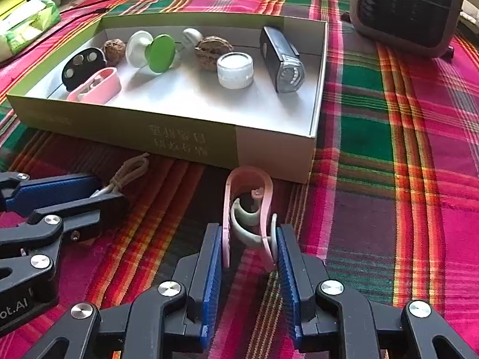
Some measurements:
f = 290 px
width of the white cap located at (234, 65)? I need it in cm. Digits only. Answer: 3
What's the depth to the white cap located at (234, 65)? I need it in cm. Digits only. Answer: 20
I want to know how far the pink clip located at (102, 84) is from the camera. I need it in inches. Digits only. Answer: 8
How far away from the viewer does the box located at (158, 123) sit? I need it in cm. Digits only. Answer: 15
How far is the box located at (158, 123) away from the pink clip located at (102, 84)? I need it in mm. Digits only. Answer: 92
